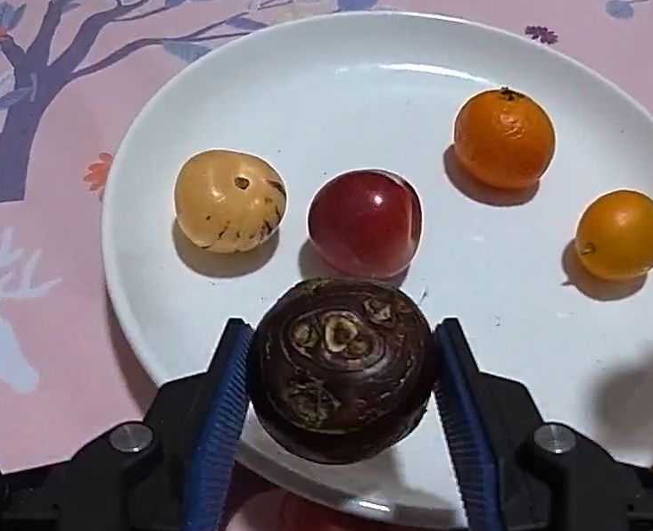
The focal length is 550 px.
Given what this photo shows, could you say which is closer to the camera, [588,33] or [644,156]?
[644,156]

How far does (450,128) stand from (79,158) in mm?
186

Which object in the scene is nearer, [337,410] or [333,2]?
[337,410]

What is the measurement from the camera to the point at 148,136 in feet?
0.698

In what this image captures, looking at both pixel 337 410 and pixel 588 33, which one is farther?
pixel 588 33

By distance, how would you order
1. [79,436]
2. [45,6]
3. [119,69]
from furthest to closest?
[45,6] > [119,69] > [79,436]

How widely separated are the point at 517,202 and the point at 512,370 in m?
0.085

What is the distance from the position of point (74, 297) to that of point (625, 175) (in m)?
0.256

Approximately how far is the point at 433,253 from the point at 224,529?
0.130 metres

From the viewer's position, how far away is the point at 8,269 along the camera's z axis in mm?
209

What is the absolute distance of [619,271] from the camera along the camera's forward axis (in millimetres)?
191

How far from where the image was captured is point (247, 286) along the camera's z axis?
0.664 ft

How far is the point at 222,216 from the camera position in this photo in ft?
0.611

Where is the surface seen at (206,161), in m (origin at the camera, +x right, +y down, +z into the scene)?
(-0.043, -0.036, 0.190)

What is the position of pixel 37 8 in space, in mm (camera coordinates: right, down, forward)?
(-221, -186, 338)

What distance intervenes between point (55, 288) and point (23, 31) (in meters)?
0.231

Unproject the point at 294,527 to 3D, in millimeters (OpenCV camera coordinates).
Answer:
(-9, 75, 143)

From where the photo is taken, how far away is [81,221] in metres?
0.225

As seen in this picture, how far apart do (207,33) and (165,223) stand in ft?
0.580

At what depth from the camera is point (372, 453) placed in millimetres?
107

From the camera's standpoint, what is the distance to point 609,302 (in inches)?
7.98

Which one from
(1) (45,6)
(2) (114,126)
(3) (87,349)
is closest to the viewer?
(3) (87,349)

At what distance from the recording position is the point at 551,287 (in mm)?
207
